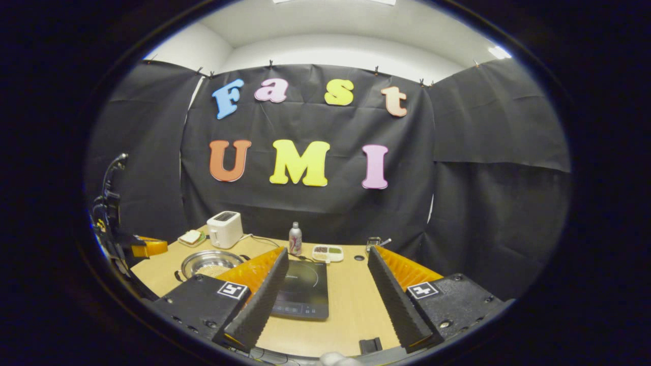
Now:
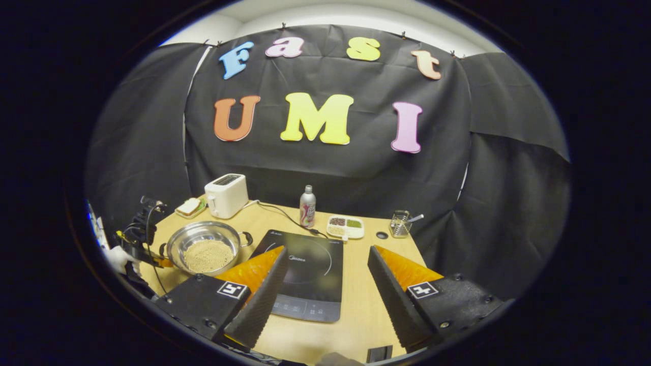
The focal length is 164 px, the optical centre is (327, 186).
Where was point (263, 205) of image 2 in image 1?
[257, 238]
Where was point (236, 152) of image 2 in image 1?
[231, 191]
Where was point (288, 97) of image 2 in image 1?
[275, 144]
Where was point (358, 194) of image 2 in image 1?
[337, 227]
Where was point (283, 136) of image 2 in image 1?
[271, 179]
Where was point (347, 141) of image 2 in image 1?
[325, 183]
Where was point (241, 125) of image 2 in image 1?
[235, 168]
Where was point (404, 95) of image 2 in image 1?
[372, 136]
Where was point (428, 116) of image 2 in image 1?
[394, 153]
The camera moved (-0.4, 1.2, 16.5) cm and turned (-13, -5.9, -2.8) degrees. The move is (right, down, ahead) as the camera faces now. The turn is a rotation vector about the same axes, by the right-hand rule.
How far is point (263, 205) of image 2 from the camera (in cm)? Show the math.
In image 1: (257, 238)
Lens distortion: too large to triangulate
Estimated depth ≈ 81.4 cm
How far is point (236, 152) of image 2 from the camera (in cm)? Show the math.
In image 1: (231, 191)
Lens distortion: too large to triangulate
Estimated depth ≈ 84.5 cm
